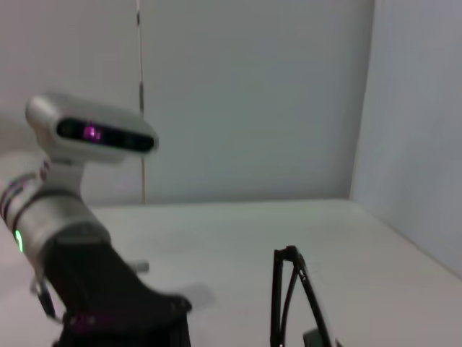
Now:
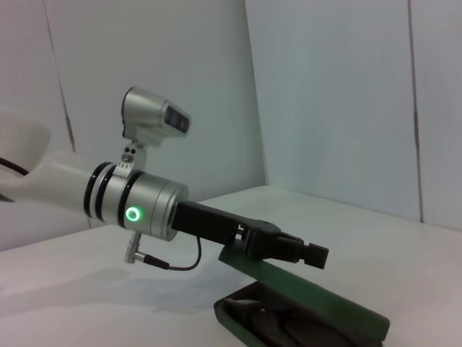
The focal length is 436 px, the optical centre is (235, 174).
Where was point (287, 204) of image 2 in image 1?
[362, 241]
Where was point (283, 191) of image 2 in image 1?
[362, 217]
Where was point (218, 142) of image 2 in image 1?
[301, 140]
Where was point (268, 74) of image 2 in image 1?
[385, 75]
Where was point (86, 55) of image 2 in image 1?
[171, 12]
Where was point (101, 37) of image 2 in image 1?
out of view
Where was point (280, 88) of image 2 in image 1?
[395, 96]
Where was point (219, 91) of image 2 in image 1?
[318, 81]
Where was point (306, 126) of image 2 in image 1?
[414, 155]
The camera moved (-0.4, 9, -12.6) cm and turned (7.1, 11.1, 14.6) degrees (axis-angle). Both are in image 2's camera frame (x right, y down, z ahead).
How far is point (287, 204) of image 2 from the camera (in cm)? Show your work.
Same point in image 1: (362, 241)
Lens distortion: small
Without the rotation = (362, 241) rotated by (-7.1, -11.1, -14.6) degrees = (296, 270)
Shift in y = 270 − 204 = 66 px
Pixels from centre = 270 − 174 = 96 px
Depth = (focal length × move down − pixels from centre × move ahead) / shift = (436 × 9 − 96 × (-12.6)) / 66 = (3924 − (-1209.6)) / 66 = 5133.6 / 66 = 77.8 cm
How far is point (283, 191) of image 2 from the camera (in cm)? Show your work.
Same point in image 1: (362, 217)
Lens distortion: small
Without the rotation = (362, 217) rotated by (-7.1, -11.1, -14.6) degrees = (289, 247)
Shift in y = 247 − 191 = 56 px
Pixels from centre = 247 − 174 = 73 px
Depth = (focal length × move down − pixels from centre × move ahead) / shift = (436 × 9 − 73 × (-12.6)) / 56 = (3924 − (-919.8)) / 56 = 4843.8 / 56 = 86.5 cm
